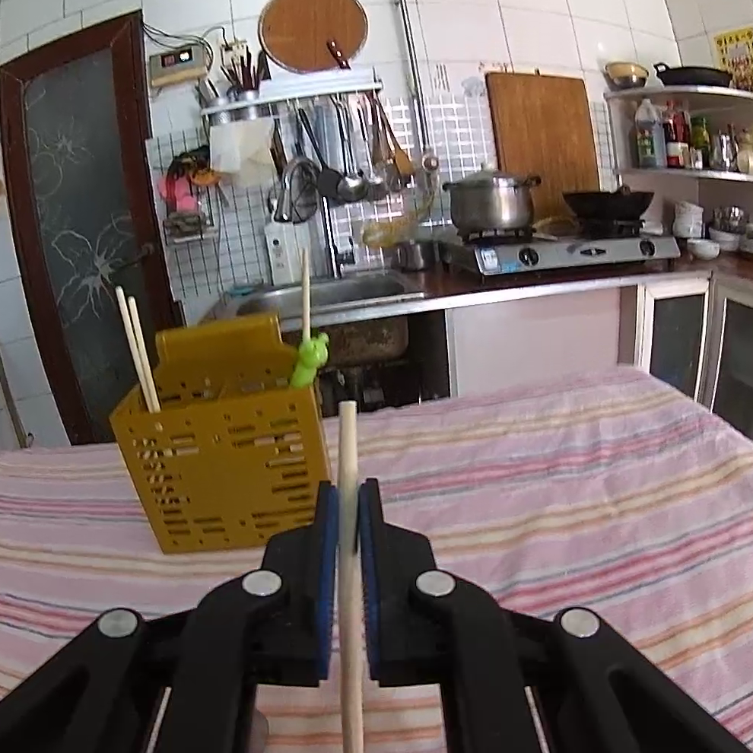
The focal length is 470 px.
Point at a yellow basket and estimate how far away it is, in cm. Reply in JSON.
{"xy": [230, 462], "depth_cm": 32.7}
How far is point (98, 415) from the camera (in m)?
1.754
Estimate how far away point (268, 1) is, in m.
1.261
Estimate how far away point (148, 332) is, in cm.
164.4
